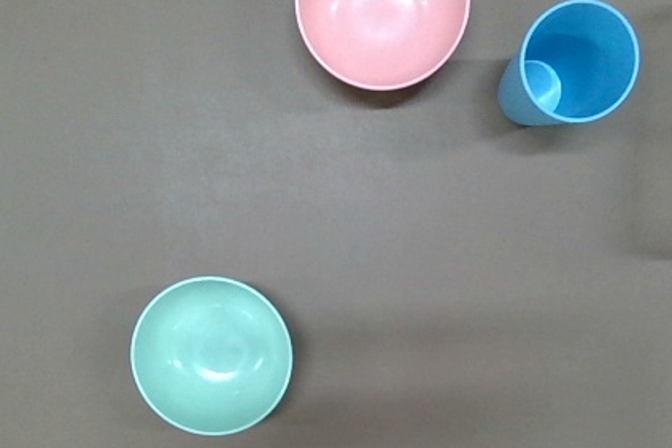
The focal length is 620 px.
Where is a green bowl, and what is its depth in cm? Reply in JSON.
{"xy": [212, 343], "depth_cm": 56.0}
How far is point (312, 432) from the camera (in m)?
0.575
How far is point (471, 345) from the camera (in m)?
0.562
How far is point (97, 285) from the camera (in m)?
0.561
